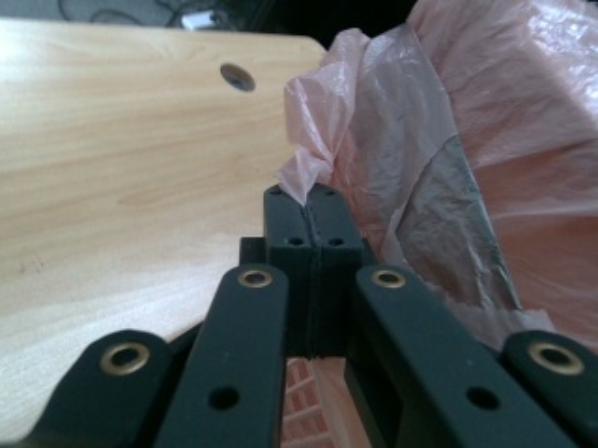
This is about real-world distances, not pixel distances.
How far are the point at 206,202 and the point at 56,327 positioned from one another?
15.9 centimetres

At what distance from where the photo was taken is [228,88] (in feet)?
1.546

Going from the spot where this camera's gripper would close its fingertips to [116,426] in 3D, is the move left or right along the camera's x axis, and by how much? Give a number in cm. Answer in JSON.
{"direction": "left", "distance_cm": 2.5}

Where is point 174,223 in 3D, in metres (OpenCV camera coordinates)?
(-0.101, -0.001, 0.324)

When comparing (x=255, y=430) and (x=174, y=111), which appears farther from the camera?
(x=174, y=111)

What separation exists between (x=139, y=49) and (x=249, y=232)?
238mm

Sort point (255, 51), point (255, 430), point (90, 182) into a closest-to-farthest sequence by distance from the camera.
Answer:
point (255, 430), point (90, 182), point (255, 51)

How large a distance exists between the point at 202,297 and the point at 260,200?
12.7cm

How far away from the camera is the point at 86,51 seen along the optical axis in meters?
0.376

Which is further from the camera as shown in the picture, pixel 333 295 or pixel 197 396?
pixel 333 295

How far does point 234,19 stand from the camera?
1.804 meters

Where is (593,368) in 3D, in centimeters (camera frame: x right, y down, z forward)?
(4.2, 2.1, 6.0)

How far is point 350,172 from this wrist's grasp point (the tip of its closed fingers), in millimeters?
31

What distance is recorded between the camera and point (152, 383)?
5.5 centimetres

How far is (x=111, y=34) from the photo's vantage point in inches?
16.12

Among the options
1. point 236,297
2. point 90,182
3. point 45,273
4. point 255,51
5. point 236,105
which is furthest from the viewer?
point 255,51

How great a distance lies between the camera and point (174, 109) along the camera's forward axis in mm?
399

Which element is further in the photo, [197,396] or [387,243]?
[387,243]

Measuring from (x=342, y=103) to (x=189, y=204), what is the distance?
0.797 ft

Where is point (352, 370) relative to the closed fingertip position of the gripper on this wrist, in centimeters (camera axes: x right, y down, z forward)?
(0.8, 2.8, -3.0)

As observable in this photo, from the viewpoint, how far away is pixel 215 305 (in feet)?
0.226

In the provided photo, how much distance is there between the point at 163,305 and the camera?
0.280 meters

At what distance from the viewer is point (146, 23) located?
1512 mm

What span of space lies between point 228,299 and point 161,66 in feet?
1.383

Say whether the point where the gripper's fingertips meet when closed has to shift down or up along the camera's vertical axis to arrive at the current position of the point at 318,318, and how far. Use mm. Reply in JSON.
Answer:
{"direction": "down", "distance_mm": 19}

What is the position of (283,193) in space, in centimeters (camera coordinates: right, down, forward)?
(-0.5, -0.9, 11.4)

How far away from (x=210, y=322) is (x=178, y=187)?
299mm
